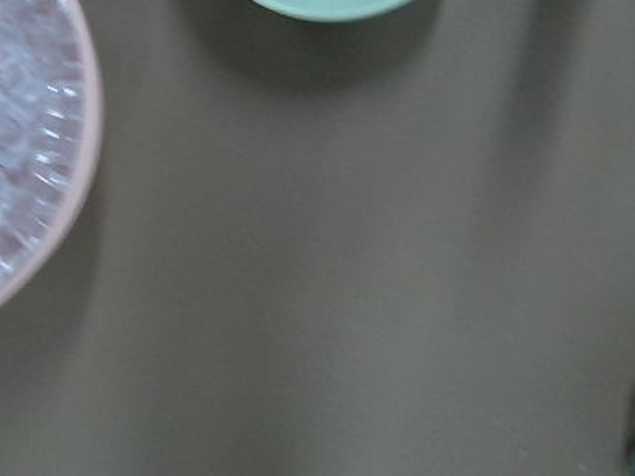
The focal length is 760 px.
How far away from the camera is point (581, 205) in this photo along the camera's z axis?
1.208 feet

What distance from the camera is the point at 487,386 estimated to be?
371mm

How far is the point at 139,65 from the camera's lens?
367mm

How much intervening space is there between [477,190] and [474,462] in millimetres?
129

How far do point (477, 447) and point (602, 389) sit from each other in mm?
64

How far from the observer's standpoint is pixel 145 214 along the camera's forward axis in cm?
36.9

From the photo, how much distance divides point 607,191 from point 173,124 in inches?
8.28

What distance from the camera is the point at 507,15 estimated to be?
0.366m

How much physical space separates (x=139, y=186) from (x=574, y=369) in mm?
226

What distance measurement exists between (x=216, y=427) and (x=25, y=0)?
0.699ft

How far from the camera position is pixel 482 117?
0.367m

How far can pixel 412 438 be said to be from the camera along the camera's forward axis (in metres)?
0.371

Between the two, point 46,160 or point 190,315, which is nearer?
point 46,160

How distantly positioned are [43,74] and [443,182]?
0.619 feet

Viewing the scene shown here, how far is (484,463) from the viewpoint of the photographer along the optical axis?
371 mm

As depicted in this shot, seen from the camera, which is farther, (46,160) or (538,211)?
(538,211)

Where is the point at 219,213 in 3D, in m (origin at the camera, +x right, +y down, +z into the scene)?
(-0.048, -0.012, 0.369)

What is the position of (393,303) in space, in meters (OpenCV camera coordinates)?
(0.036, 0.031, 0.370)

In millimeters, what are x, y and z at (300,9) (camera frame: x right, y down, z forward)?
(-7, -96, 315)

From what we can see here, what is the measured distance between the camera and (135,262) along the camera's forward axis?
37.0 centimetres
